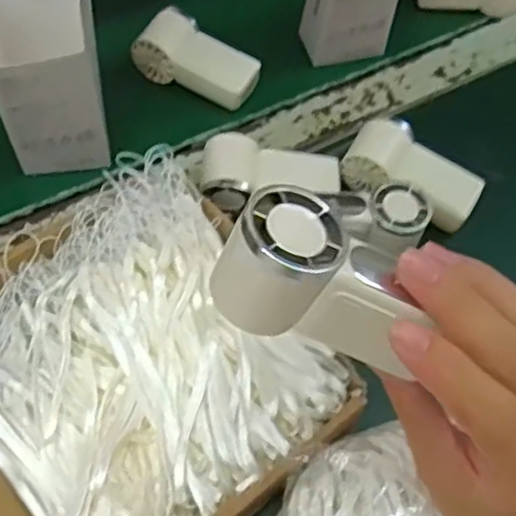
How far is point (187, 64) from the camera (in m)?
0.524
